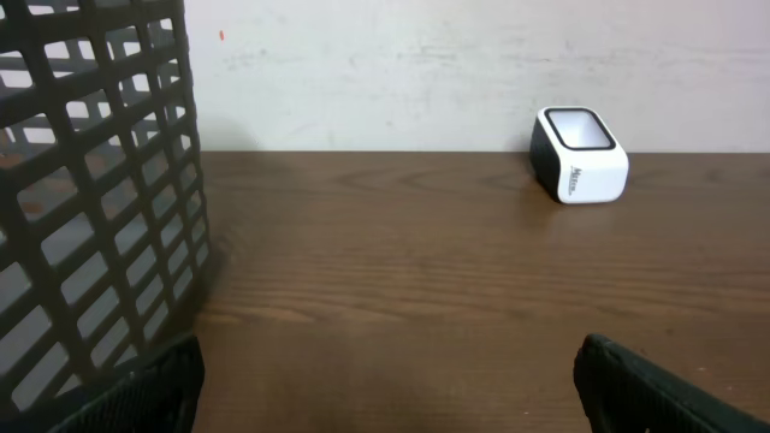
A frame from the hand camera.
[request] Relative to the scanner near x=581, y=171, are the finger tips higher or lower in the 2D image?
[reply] lower
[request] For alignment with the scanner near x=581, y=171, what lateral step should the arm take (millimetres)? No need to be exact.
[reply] 224 millimetres right
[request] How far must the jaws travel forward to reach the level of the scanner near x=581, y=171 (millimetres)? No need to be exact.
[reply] 356 millimetres
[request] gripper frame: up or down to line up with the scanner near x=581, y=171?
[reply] down
